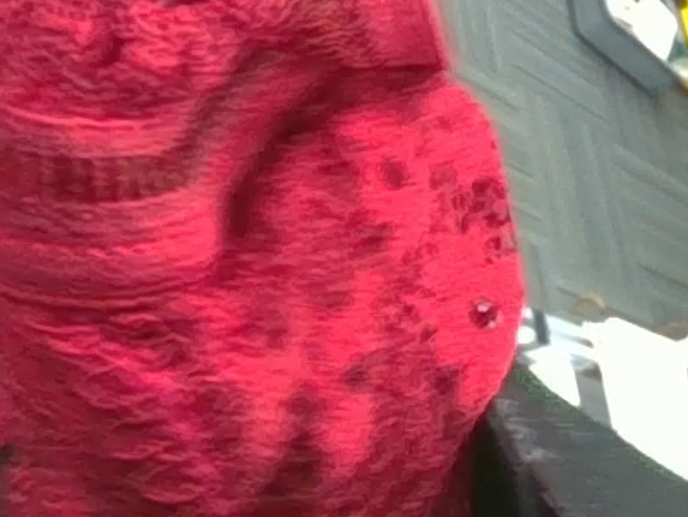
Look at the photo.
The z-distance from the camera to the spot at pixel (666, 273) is 3.29 meters.
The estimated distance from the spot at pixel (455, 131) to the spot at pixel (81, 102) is 0.03 meters.
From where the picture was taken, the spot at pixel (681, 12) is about 3.96 meters away.
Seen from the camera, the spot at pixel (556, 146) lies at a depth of 3.05 meters.
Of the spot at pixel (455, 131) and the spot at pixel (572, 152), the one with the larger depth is the spot at pixel (572, 152).
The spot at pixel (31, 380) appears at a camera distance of 0.08 meters.
